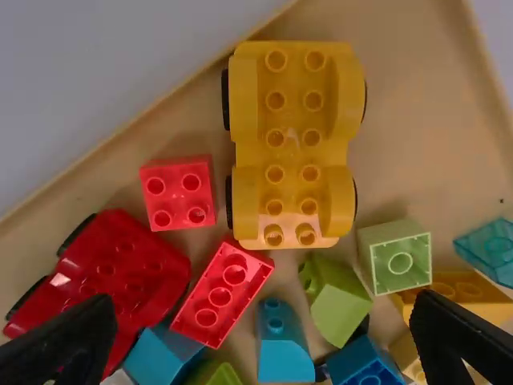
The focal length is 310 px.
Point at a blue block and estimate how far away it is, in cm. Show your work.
Position in the image: (365, 362)
Edge pixels: (326, 359), (391, 359)
Size in pixels = 391 - 326 = 65 px
Real size: about 4.0 cm
Depth = focal length * real size / size in pixels = 310 * 4.0 / 65 = 19.1 cm
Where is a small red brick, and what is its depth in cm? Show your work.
Position in the image: (178, 193)
Edge pixels: (143, 197), (213, 189)
Size in pixels = sqrt((213 - 143)^2 + (197 - 189)^2) = 70 px
Real size: about 3.4 cm
Depth = focal length * real size / size in pixels = 310 * 3.4 / 70 = 15.1 cm
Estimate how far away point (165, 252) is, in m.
0.160
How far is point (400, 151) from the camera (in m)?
0.174
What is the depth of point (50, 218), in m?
0.172
